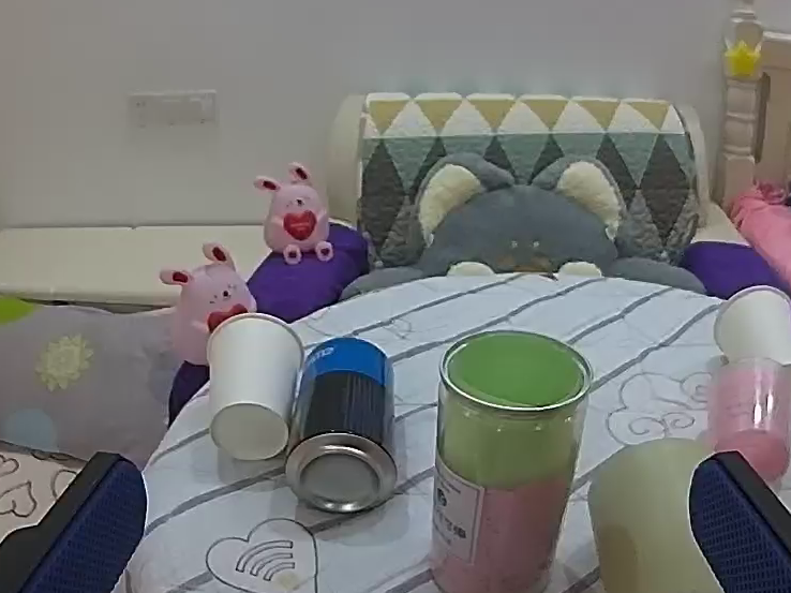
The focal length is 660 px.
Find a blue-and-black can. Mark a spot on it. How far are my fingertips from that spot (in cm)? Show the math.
Where the fingertips would meet: pixel (410, 439), depth: about 13.1 cm
Blue-and-black can: pixel (341, 469), depth: about 36.2 cm
Forward = object depth - fingertip depth = 36.2 - 13.1 = 23.1 cm
Right of the fingertips: about -4.0 cm
Down from the fingertips: about 8.0 cm
Straight-line distance = sqrt(forward^2 + right^2 + down^2) = sqrt(23.1^2 + (-4.0)^2 + 8.0^2) = 24.8 cm
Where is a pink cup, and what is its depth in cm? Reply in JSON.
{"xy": [751, 411], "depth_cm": 36.3}
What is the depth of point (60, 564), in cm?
8.1
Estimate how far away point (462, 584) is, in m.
0.308
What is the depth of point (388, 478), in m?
0.369
